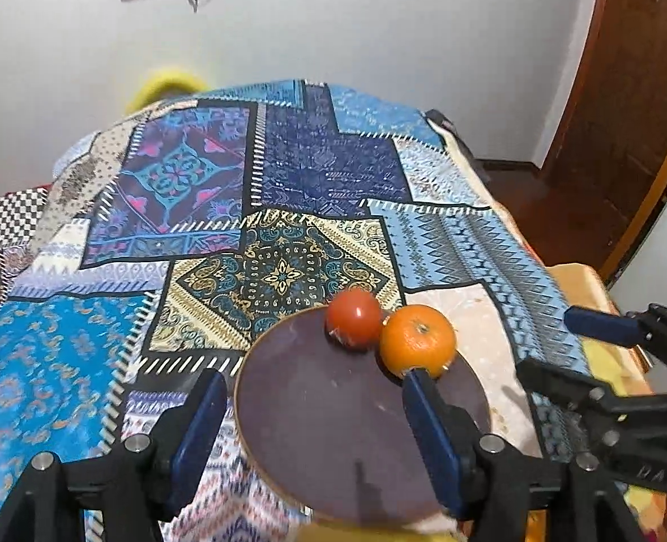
A string stretched from pixel (265, 265) to pixel (229, 447) would measure 0.182 m.
The estimated distance from pixel (310, 279) to pixel (299, 340) is 0.072 m.
The depth offset of pixel (265, 265) relative to pixel (229, 447) is 0.133 m.
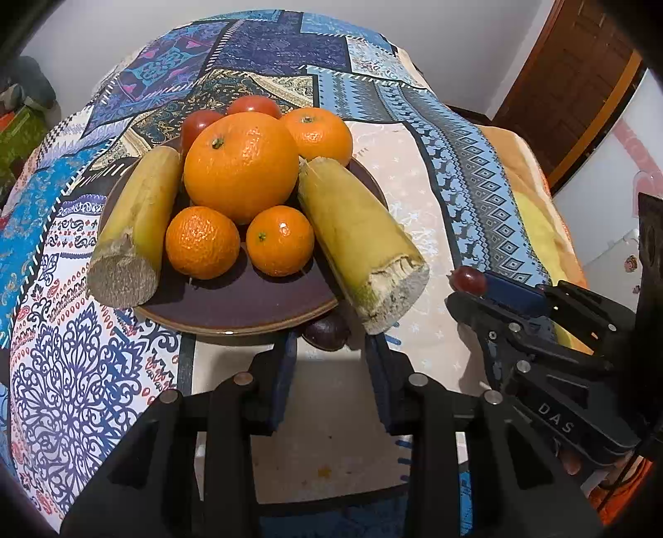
A string stretched from pixel (472, 179) to pixel (198, 397) would measure 0.241 m.
The estimated distance from pixel (292, 239) to pixel (343, 438) is 0.097 m.
